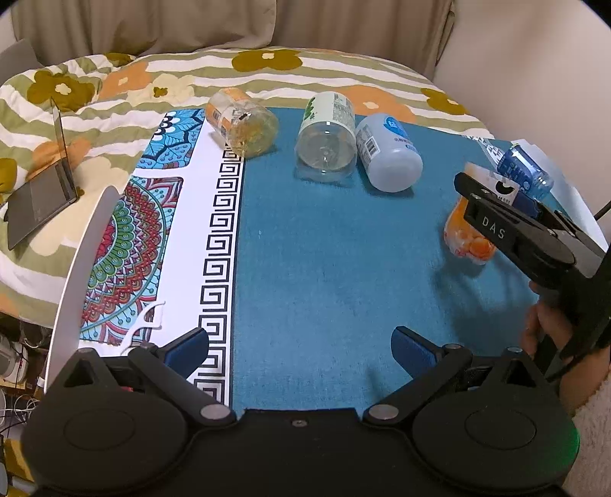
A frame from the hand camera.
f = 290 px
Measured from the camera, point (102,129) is 62.8 cm away.
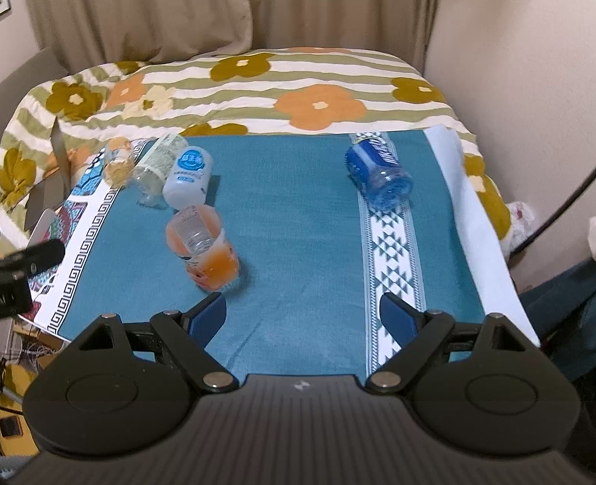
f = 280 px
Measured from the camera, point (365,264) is 32.9 cm away.
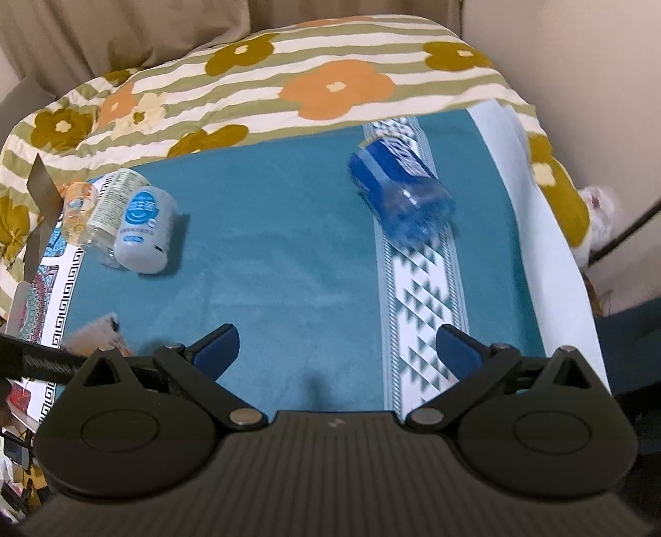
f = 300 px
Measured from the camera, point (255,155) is 35.5 cm away.
